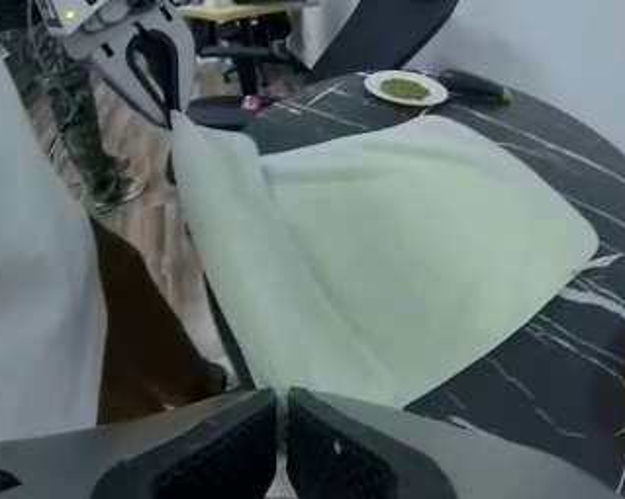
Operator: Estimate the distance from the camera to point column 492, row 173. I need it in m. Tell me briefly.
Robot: I'd say 0.365 metres.
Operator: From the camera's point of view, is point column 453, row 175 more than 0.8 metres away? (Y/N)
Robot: N
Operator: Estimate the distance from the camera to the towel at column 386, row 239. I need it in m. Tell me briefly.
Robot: Roughly 0.290 metres.
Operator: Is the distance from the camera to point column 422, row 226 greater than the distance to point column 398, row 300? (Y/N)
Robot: Y
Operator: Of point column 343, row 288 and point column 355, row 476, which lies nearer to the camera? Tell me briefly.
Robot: Point column 355, row 476 is the nearer one.
